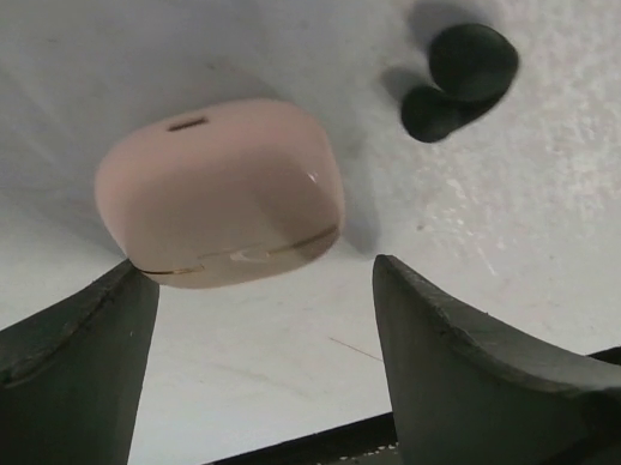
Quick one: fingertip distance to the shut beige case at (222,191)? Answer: 4.9cm
